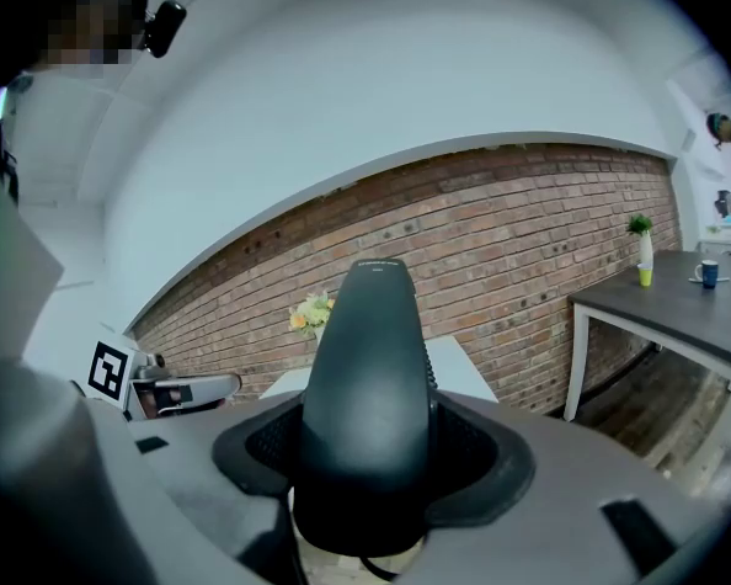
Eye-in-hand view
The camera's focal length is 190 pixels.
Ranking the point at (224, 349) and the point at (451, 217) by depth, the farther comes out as the point at (224, 349).
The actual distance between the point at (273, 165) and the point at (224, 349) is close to 96.4 cm.
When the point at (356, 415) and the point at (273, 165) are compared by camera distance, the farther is the point at (273, 165).
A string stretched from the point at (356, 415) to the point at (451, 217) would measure 70.2 cm.
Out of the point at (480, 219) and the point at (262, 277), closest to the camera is the point at (480, 219).
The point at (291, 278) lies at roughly 75.7 cm from the camera.
